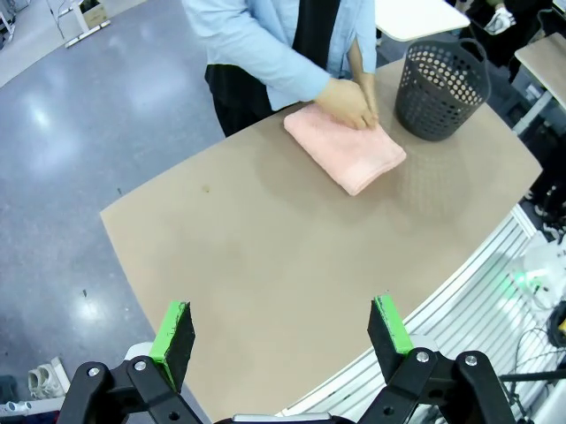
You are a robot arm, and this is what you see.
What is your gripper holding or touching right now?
My gripper isn't holding anything; its jaws are open and empty.
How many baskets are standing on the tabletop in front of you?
Just one
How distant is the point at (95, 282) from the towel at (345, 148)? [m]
~1.47 metres
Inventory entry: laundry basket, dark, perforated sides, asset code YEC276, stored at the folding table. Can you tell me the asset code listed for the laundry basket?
YEC276
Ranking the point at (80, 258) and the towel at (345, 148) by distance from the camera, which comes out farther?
the point at (80, 258)
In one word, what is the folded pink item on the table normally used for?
Drying
